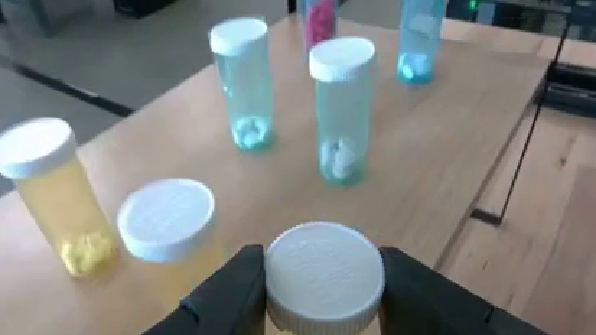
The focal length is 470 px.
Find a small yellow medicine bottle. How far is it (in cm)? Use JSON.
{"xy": [33, 149], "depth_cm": 15.4}
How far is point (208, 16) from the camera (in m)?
3.071
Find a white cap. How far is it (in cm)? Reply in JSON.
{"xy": [322, 263], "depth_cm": 9.6}
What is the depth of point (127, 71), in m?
2.587
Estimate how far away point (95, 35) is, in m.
2.984
